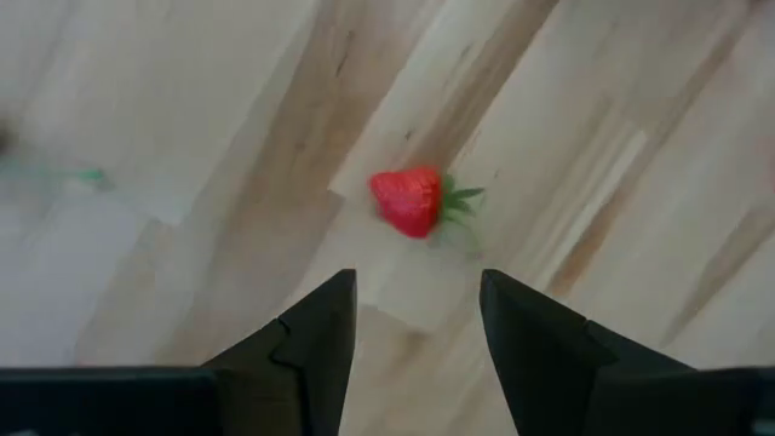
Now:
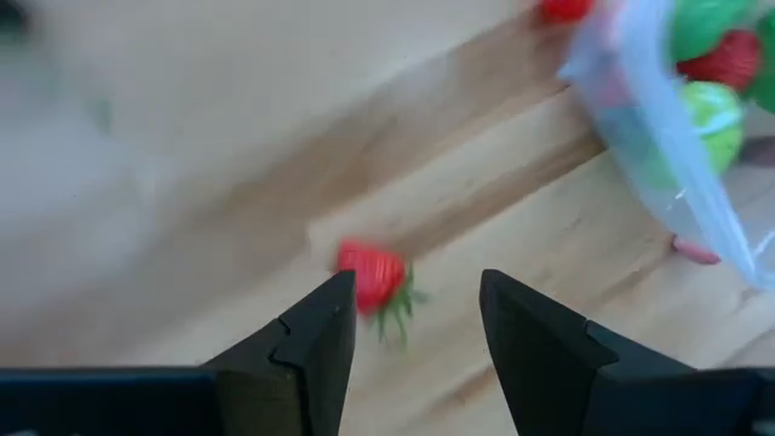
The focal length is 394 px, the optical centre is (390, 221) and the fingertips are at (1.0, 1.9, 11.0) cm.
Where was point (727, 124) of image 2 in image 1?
out of view
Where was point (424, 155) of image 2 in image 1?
[402, 51]
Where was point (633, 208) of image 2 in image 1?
out of view
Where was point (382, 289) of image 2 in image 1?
[427, 202]
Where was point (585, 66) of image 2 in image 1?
out of view
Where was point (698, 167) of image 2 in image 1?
out of view
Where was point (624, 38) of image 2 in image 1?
out of view
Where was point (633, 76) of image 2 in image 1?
out of view
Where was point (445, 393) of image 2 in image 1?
[551, 278]
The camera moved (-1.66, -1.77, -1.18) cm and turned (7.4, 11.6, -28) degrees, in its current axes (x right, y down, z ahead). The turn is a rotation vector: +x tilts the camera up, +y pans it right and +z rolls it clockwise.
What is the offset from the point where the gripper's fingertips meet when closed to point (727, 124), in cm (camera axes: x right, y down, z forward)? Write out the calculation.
Same point in image 1: out of view, so can't triangulate
Depth by eye: about 18.9 cm
Right of the camera: about 16.4 cm
Down from the camera: about -4.8 cm
Offset = (right, down, depth) - fingertips = (16.4, -4.8, 18.9) - (1.0, 1.9, 11.0) = (15.4, -6.7, 7.9) cm
Would closing now pinch that exact spot? no
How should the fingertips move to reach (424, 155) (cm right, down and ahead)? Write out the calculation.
Same point in image 1: (402, 51)
Lens distortion: small
Without the rotation = (402, 51) rotated by (-7.4, -11.6, 28) degrees = (389, 113)
Disparity in y = 113 - 155 = -42 px
Pixels from centre = 113 - 221 = -108 px
Depth = (focal length * move down - pixels from centre * move ahead) / disparity = (394 * (-1.77) - (-108) * (-1.18)) / (-42) = (-697.38 - 127.44) / (-42) = -824.82 / (-42) = 19.6 cm
Right of the camera = (x - centre x) * depth / focal length = (424 - 390) * 19.6 / 394 = 1.7 cm
Down from the camera = (y - centre y) * depth / focal length = (155 - 221) * 19.6 / 394 = -3.3 cm
Offset = (right, down, depth) - fingertips = (1.7, -3.3, 19.6) - (1.0, 1.9, 11.0) = (0.7, -5.2, 8.6) cm
Would closing now pinch that exact spot? no
